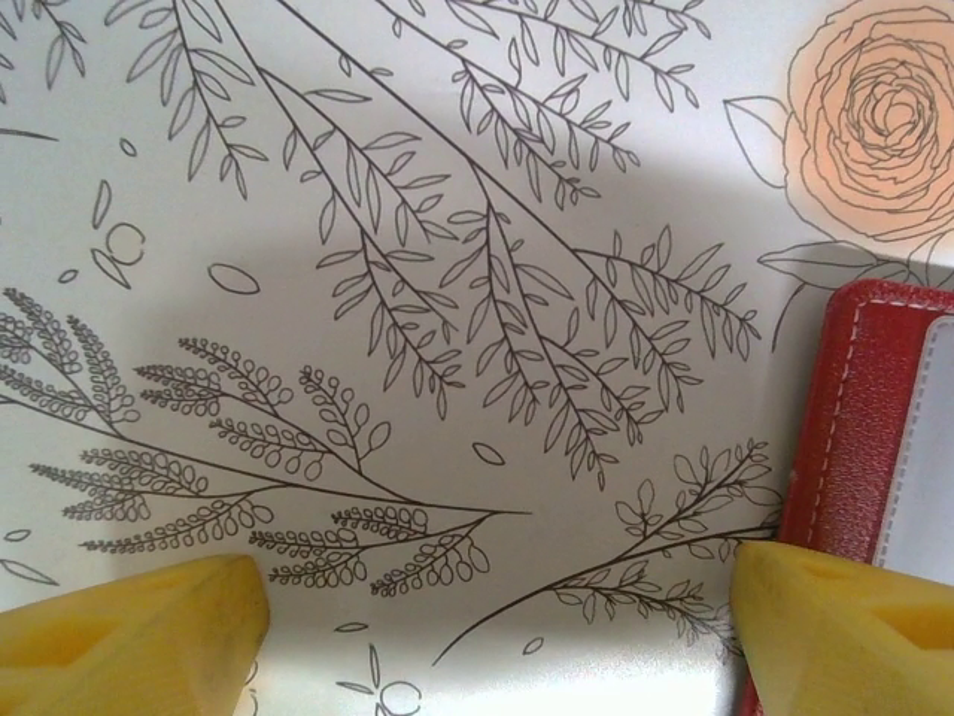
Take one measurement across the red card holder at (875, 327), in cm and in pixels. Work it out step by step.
Actual span ≈ 1.4 cm
Opposite edges: (808, 402), (904, 426)
Span in the image = √((904 − 808)² + (426 − 402)²) = 99 px
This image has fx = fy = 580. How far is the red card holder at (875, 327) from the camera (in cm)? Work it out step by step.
Depth = focal length × actual span ÷ span in the image = 580 × 1.4 ÷ 99 = 8.2 cm
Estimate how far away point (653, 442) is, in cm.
9.4
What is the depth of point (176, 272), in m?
0.087
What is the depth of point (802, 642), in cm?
7.2
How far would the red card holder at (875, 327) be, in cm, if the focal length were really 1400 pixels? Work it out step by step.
Depth = focal length × actual span ÷ span in the image = 1400 × 1.4 ÷ 99 = 19.8 cm
